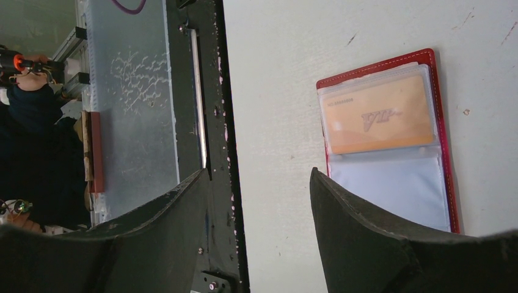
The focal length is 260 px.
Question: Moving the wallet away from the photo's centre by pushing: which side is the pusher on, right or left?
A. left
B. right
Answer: A

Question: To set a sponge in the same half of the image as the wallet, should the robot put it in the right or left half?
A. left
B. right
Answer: B

